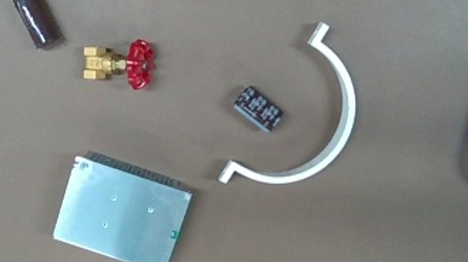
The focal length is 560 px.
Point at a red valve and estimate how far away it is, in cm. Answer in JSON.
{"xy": [141, 64], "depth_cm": 56.4}
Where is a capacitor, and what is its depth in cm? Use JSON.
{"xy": [40, 23], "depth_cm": 57.8}
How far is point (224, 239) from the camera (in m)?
0.635
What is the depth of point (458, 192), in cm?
61.0
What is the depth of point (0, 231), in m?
0.648
